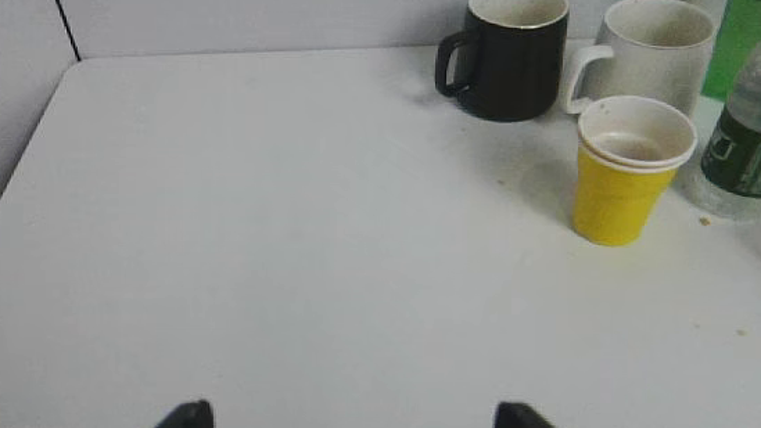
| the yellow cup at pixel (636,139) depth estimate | 0.46 meters |
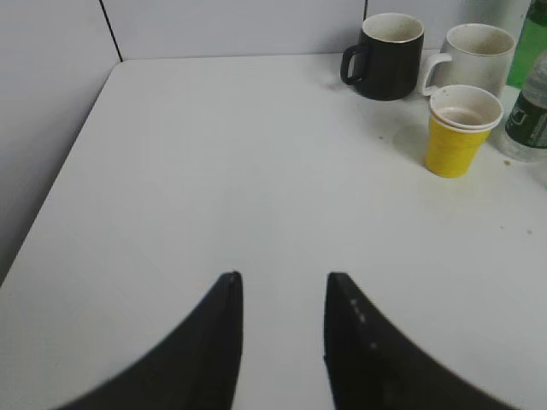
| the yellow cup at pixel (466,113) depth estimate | 0.46 meters |
